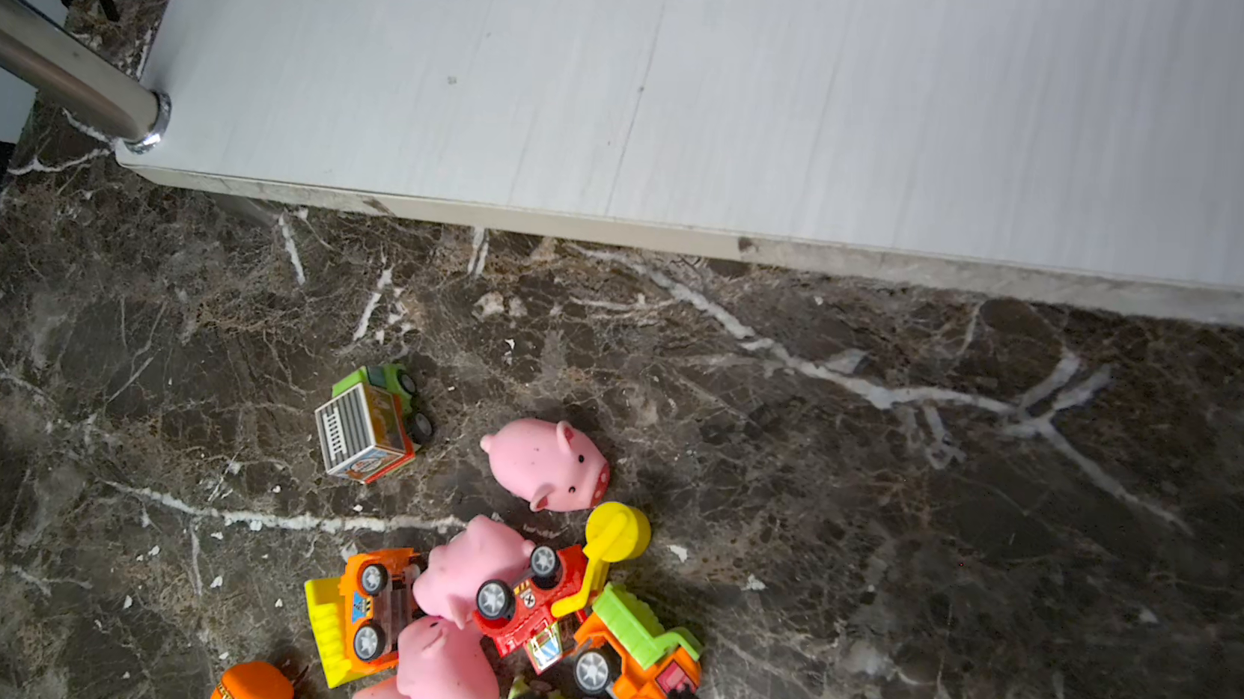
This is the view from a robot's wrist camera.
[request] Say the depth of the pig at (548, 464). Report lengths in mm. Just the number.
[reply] 189
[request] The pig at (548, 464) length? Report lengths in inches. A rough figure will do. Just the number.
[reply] 2
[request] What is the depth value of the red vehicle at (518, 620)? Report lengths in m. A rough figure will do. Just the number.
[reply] 0.18
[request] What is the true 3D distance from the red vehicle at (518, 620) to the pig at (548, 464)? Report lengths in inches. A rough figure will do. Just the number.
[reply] 2
